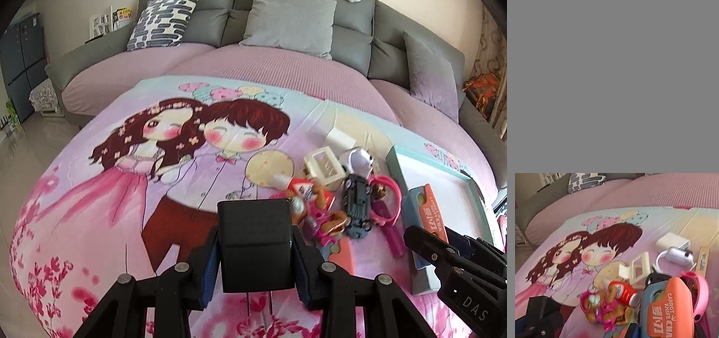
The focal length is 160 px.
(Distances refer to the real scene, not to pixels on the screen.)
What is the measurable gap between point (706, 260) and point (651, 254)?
0.100 meters

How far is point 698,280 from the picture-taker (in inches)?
6.35

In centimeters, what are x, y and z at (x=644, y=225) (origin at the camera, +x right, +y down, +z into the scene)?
(6.2, -7.1, 36.8)

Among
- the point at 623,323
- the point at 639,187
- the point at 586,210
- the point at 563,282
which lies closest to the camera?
the point at 623,323

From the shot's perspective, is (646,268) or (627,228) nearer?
(646,268)

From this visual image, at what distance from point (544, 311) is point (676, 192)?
51.6 centimetres

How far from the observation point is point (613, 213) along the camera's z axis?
1.647 feet

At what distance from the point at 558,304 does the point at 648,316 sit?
4.79 inches

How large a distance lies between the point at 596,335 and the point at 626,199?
1.681ft

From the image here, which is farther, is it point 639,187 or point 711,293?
point 639,187

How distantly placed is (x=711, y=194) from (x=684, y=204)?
11.2cm

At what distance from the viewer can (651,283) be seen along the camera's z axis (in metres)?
0.199

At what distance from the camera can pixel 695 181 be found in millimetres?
544

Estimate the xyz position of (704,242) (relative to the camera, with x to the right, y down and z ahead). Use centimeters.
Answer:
(15.2, -2.7, 25.8)

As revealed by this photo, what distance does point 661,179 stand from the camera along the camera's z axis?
66.9 centimetres

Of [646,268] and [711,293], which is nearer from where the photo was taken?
[711,293]

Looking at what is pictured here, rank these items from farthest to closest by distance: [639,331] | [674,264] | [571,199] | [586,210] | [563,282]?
[571,199], [586,210], [563,282], [674,264], [639,331]

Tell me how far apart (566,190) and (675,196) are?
1159mm

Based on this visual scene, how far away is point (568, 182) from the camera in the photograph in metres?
1.360

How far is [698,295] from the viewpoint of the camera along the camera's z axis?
0.152 meters

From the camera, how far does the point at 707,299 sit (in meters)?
0.151

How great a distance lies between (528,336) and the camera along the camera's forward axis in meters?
0.116

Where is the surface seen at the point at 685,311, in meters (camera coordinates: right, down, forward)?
(0.044, 0.036, 0.095)
